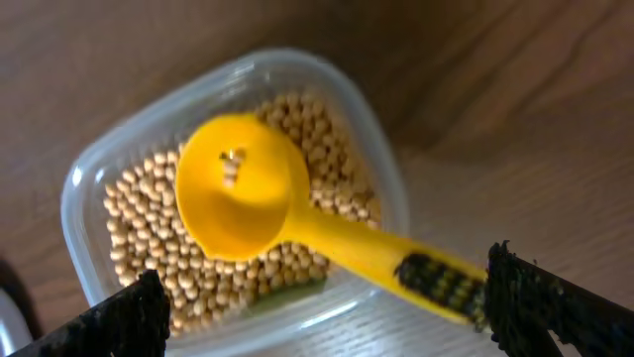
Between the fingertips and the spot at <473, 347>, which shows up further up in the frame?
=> the fingertips
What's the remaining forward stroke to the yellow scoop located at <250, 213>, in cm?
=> 7.4 cm
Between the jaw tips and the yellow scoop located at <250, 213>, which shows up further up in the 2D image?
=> the yellow scoop located at <250, 213>
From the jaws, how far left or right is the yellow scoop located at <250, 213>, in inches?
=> left by 1.3 in
